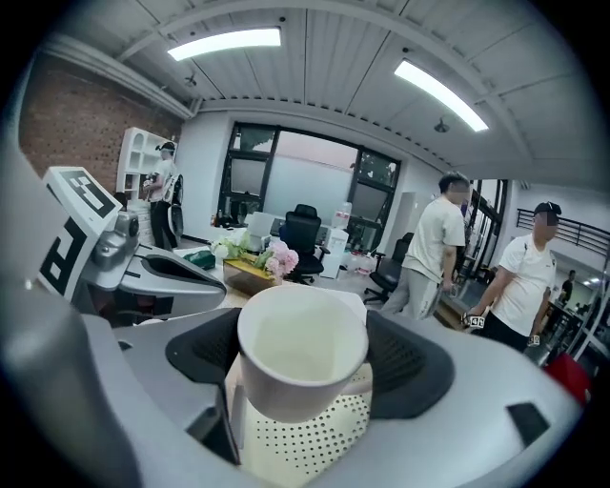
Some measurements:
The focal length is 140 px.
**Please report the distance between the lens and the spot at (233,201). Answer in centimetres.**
About 284.5 centimetres

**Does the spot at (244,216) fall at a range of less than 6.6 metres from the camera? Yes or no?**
Yes

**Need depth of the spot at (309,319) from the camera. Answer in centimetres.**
About 9.2 centimetres

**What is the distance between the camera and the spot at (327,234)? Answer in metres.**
About 2.449 metres

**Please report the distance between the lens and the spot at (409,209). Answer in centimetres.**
About 214.6 centimetres

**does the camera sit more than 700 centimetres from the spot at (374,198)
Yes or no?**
No

